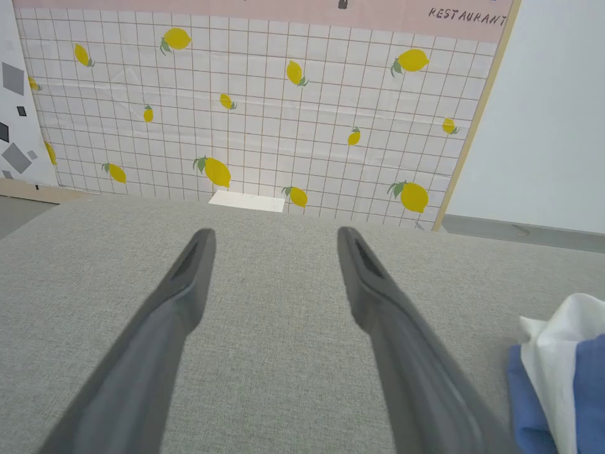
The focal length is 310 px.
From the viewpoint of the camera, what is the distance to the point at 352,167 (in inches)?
36.78

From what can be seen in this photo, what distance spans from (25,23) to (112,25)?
27.3 cm

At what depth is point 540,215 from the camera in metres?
1.19

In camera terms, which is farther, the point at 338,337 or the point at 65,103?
the point at 65,103

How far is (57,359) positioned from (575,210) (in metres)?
1.51

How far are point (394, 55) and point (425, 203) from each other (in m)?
0.43

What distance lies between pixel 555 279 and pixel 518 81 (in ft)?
2.76

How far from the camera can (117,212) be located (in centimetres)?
40.5

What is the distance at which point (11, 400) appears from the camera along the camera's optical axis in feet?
0.59

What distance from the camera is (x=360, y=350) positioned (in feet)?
0.84

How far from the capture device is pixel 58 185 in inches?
39.92

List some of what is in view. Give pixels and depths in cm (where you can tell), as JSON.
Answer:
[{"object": "lemon-patterned panel", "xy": [251, 113], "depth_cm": 86.0}, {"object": "garment", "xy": [587, 352]}]

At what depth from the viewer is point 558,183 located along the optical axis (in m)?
1.13

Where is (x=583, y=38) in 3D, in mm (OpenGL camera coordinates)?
(795, 533, -905)

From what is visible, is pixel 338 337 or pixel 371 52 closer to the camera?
pixel 338 337

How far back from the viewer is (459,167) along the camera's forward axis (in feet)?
3.01

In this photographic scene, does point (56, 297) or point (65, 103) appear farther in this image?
point (65, 103)

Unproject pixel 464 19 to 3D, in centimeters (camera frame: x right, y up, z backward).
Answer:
(37.9, 48.6, -74.1)
